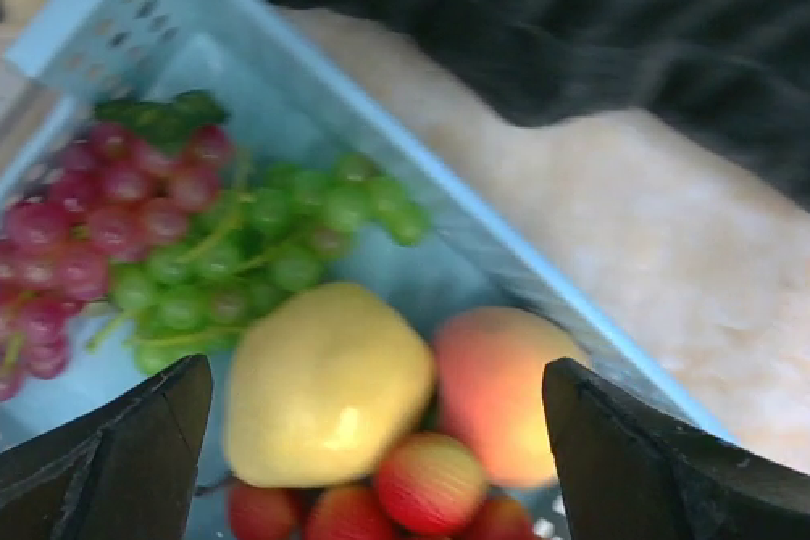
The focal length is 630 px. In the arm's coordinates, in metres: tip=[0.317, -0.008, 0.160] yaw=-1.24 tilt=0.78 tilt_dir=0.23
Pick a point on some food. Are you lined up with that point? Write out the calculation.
Food: at (492, 350)
Where the gripper would land if it went straight down: (359, 325)
Error right in the picture ≈ 0.051 m
Error up in the picture ≈ -0.011 m
Picture right, in the arm's axes = (cos(yaw), sin(yaw)) = (cos(-1.24), sin(-1.24)) = (0.325, -0.946)
Picture up, in the arm's axes = (-sin(yaw), cos(yaw)) = (0.946, 0.325)
Move = error right × picture right + error up × picture up = 0.051 × (0.325, -0.946) + (-0.011) × (0.946, 0.325) = (0.006, -0.052) m
Goal = tip + move = (0.317, -0.008) + (0.006, -0.052) = (0.323, -0.060) m
Distance to move = √(0.006² + (-0.052)²) = 0.052 m
Lined up (within 0.02 m)? 0.052 ≥ 0.02, so no
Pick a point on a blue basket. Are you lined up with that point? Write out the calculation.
Blue basket: at (152, 20)
Where the gripper would land if it went straight down: (359, 325)
Error right in the picture ≈ -0.074 m
Error up in the picture ≈ 0.112 m
Picture right, in the arm's axes = (cos(yaw), sin(yaw)) = (cos(-1.24), sin(-1.24)) = (0.325, -0.946)
Picture up, in the arm's axes = (-sin(yaw), cos(yaw)) = (0.946, 0.325)
Move = error right × picture right + error up × picture up = -0.074 × (0.325, -0.946) + 0.112 × (0.946, 0.325) = (0.082, 0.106) m
Goal = tip + move = (0.317, -0.008) + (0.082, 0.106) = (0.399, 0.098) m
Distance to move = √(0.082² + 0.106²) = 0.134 m
Lined up (within 0.02 m)? 0.134 ≥ 0.02, so no
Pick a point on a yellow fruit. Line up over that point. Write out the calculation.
Yellow fruit: at (331, 374)
Where the gripper would land if it went straight down: (359, 325)
Error right in the picture ≈ -0.011 m
Error up in the picture ≈ -0.016 m
Picture right, in the arm's axes = (cos(yaw), sin(yaw)) = (cos(-1.24), sin(-1.24)) = (0.325, -0.946)
Picture up, in the arm's axes = (-sin(yaw), cos(yaw)) = (0.946, 0.325)
Move = error right × picture right + error up × picture up = -0.011 × (0.325, -0.946) + (-0.016) × (0.946, 0.325) = (-0.019, 0.005) m
Goal = tip + move = (0.317, -0.008) + (-0.019, 0.005) = (0.298, -0.003) m
Distance to move = √((-0.019)² + 0.005²) = 0.01965 m
Lined up before moving (within 0.02 m)? 0.01965 < 0.02, so yes
